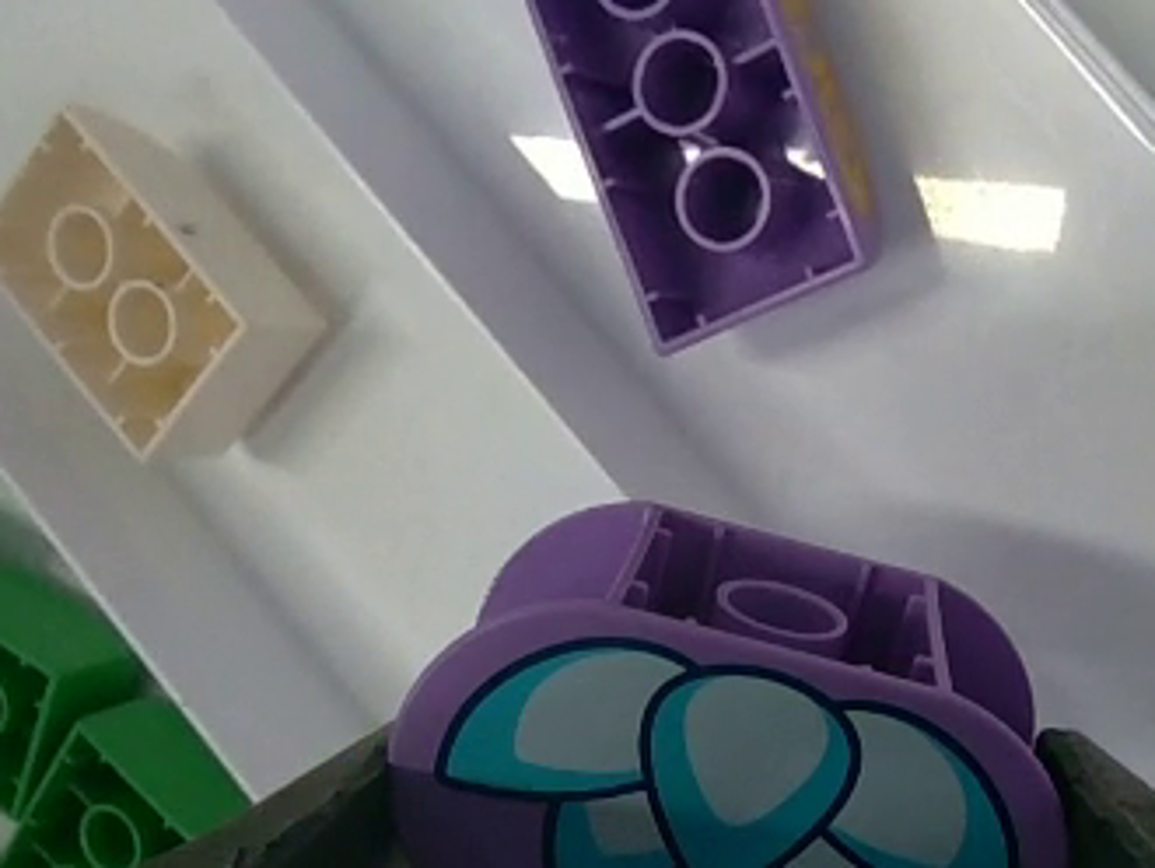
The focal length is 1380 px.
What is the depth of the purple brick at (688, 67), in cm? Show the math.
True size ≈ 3.3 cm
Opposite edges: (571, 111), (810, 22)
Size in the image = √((810 - 571)² + (111 - 22)²) = 255 px
Distance = focal length × true size / size in the image = 1380 × 3.3 / 255 = 17.9 cm
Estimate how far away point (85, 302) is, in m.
0.22
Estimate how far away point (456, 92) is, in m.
0.21
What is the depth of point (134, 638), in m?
0.21
